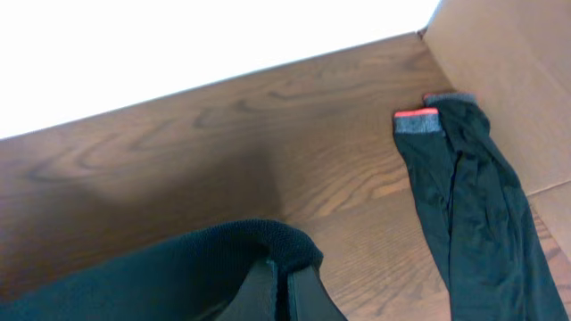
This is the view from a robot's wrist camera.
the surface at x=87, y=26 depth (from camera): 43.3 centimetres
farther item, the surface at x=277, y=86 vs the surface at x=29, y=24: the surface at x=277, y=86
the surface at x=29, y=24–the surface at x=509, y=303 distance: 83.3 centimetres
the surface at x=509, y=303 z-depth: 45.6 centimetres
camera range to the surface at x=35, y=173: 55.7 centimetres
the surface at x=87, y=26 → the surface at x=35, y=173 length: 32.0 centimetres
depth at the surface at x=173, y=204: 53.5 centimetres
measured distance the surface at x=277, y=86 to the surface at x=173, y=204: 32.2 centimetres
